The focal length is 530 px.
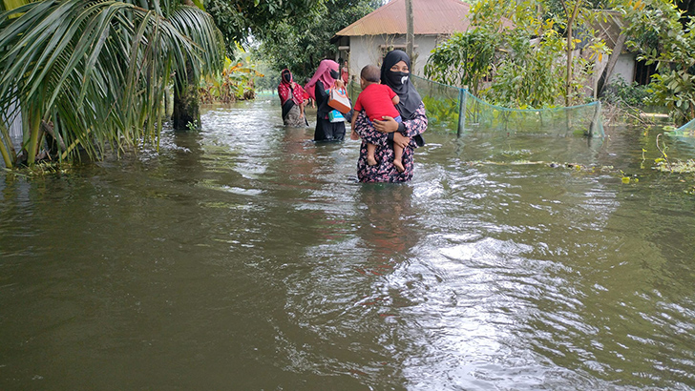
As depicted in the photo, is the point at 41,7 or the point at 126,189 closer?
the point at 41,7

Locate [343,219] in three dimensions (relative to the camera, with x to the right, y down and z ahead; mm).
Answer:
(-37, 212, 4590)

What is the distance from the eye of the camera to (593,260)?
3592 millimetres

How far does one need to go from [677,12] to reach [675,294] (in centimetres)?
831

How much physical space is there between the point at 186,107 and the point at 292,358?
418 inches

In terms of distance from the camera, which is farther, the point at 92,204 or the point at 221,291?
the point at 92,204

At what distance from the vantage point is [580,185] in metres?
6.00

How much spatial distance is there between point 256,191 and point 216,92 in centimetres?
2129

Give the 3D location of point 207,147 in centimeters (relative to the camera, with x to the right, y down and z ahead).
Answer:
(-247, -85, 929)

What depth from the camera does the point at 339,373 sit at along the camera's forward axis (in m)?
2.29

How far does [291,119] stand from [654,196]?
9.41 m

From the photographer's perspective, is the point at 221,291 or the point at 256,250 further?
the point at 256,250

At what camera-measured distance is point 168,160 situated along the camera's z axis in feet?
25.3

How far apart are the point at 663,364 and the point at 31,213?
480 cm

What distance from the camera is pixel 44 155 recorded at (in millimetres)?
7016

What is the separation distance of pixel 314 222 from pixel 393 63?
2.07 meters

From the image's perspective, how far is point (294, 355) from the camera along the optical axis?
7.93 ft

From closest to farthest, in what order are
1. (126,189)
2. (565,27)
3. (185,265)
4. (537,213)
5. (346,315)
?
(346,315)
(185,265)
(537,213)
(126,189)
(565,27)

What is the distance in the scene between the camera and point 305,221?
451 cm

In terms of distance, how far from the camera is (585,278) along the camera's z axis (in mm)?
3285

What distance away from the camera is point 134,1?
4.40m

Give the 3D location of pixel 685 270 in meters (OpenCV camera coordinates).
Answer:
(2.21, 0.49, 3.43)

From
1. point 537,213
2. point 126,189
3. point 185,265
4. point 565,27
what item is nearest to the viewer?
point 185,265
